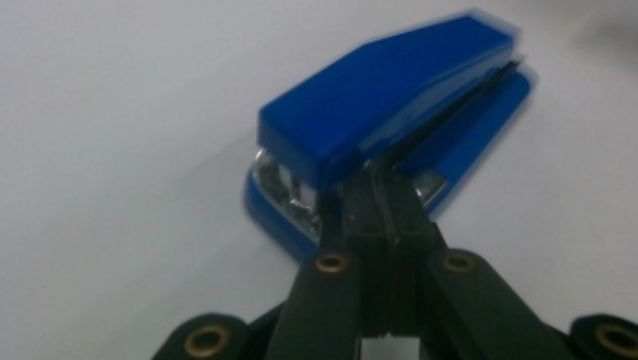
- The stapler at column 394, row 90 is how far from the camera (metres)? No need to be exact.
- Approximately 0.11m.
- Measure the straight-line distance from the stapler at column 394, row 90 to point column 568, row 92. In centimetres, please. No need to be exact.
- About 13cm apart.
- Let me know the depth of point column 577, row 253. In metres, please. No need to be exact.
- It's about 0.13m away.
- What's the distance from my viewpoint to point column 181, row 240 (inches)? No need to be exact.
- Roughly 5in.
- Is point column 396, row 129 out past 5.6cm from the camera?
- Yes.
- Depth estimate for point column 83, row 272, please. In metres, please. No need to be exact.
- It's 0.12m away.
